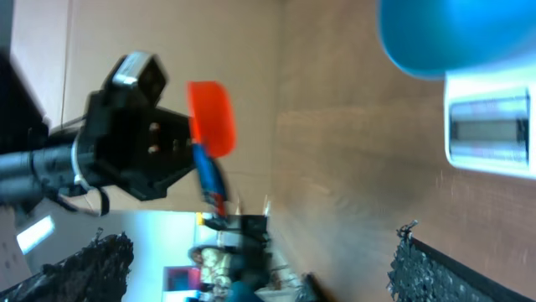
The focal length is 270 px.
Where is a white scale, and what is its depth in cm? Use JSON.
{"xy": [490, 91], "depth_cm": 22.7}
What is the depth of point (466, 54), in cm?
22.1
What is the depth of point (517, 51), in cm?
14.9
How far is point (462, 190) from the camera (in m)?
0.27
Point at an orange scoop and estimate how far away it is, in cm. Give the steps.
Location: (213, 130)
Opposite edges: (206, 81), (216, 157)
Size in pixels = √((216 − 206)² + (157 − 81)²) = 77 px
Actual size ≈ 5.8 cm
Distance from the camera = focal length × actual size ÷ size in pixels = 270 × 5.8 ÷ 77 = 20.3 cm
